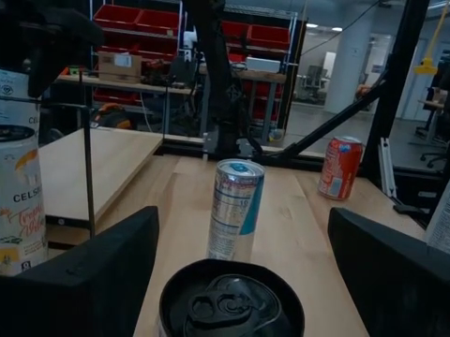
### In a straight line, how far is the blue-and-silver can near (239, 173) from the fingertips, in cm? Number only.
20.1

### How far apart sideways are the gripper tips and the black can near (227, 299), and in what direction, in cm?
left by 0.9

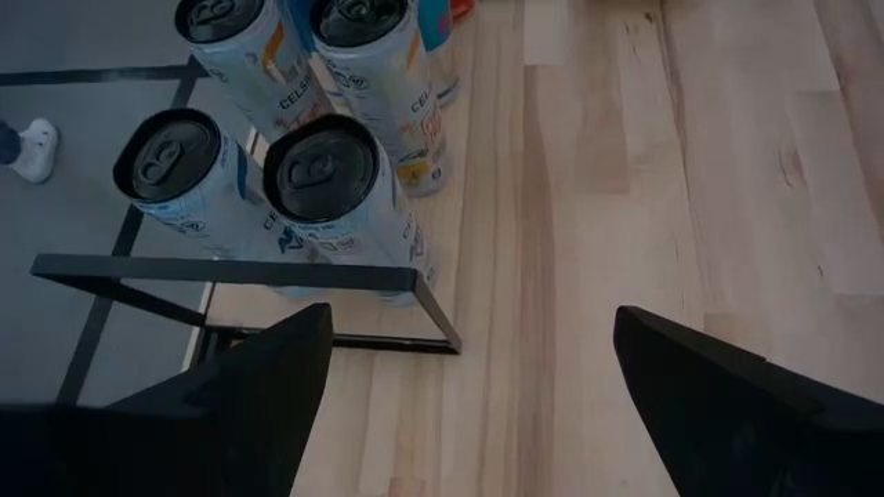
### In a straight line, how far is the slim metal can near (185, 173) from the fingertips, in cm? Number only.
17.2

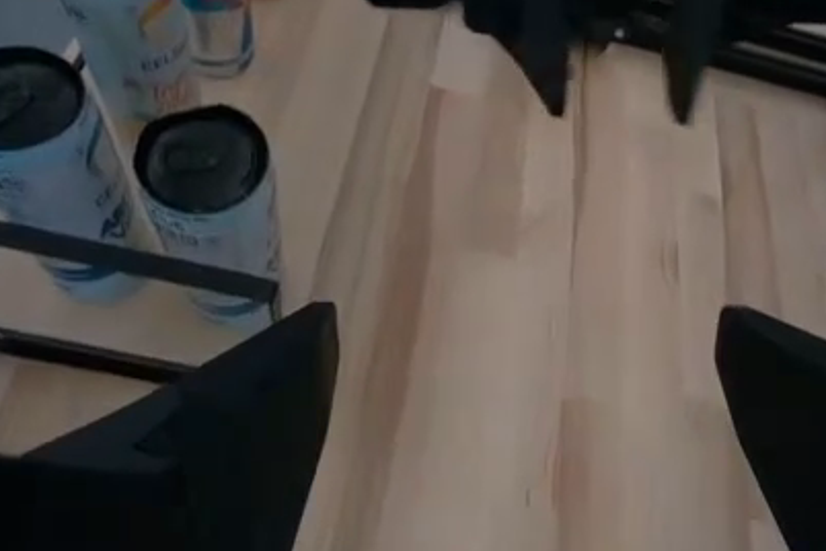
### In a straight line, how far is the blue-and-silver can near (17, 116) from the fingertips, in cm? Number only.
26.4

